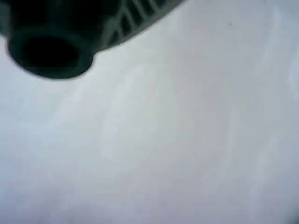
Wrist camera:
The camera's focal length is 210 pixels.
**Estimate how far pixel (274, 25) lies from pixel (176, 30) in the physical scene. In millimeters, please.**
82 mm

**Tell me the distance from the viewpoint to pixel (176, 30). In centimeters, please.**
18 cm

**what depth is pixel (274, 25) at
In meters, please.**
0.18 m

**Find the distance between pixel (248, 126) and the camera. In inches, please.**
8 in

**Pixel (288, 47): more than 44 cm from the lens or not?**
No

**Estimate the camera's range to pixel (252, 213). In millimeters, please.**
254 mm

